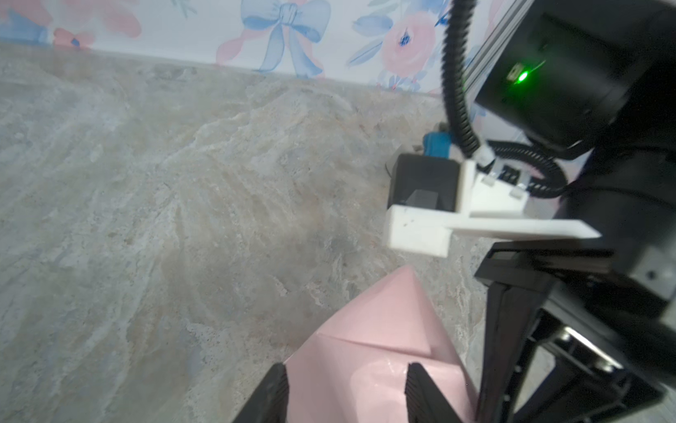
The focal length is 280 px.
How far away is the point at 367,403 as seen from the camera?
128mm

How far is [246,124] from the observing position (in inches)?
15.15

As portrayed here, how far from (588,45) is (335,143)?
1.100ft

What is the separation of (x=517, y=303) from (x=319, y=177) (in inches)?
11.55

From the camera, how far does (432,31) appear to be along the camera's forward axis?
58.4 cm

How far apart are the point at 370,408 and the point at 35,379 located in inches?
8.73

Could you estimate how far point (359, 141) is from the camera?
46.6 cm

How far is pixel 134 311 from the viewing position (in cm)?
22.7

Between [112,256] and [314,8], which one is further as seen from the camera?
[314,8]

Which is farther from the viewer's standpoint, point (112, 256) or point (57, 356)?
point (112, 256)

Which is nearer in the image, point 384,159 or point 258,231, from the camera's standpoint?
point 258,231

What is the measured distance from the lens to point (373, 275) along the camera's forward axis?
331 mm

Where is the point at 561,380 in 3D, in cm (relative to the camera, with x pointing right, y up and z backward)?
(11.6, -8.2, -13.6)

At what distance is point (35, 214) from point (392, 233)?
0.966ft

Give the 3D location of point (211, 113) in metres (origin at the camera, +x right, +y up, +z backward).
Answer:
(-0.164, 0.118, -0.371)

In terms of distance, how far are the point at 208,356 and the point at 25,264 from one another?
150 mm

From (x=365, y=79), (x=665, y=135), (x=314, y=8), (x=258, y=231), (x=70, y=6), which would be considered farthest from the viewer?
(x=365, y=79)

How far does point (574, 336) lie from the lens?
115 millimetres

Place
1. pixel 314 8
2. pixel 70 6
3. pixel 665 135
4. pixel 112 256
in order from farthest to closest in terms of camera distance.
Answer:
pixel 314 8
pixel 70 6
pixel 112 256
pixel 665 135

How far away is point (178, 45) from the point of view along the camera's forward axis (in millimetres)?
410

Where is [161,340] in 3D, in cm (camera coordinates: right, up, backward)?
(-13.9, -9.5, -22.3)

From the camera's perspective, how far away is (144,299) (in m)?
0.234

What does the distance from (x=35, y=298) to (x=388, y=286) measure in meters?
0.255
